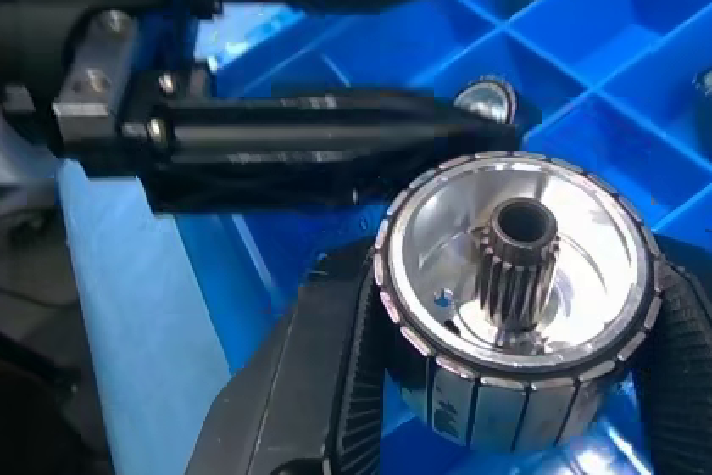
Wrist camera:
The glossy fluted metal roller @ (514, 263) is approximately 0.034 m in width.
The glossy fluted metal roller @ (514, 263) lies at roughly 0.078 m from the camera.
